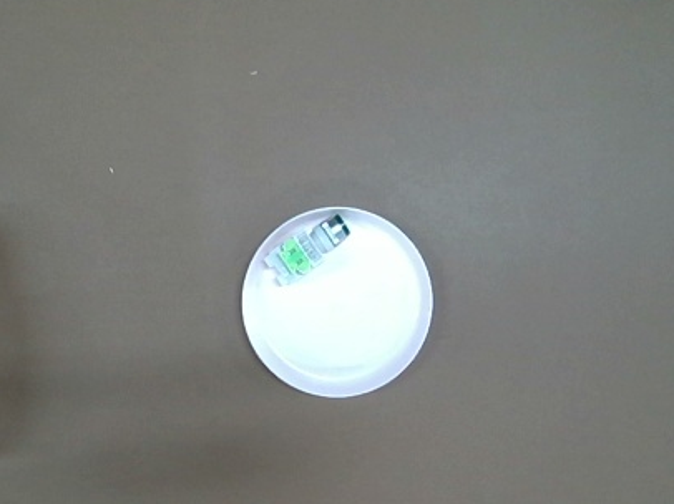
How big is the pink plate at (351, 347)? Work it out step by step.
True span ≈ 18.6 cm
Edge pixels: (269, 370), (404, 235)
Span in the image = √((404 − 269)² + (370 − 235)²) = 191 px
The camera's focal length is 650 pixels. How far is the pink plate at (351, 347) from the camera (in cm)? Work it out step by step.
Distance from the camera = focal length × true span / span in the image = 650 × 18.6 / 191 = 63.3 cm
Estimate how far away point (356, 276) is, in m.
0.636
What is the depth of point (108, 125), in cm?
62.4
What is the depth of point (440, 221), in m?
0.630
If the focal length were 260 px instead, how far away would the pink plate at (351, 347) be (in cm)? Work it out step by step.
Distance from the camera = focal length × true span / span in the image = 260 × 18.6 / 191 = 25.3 cm
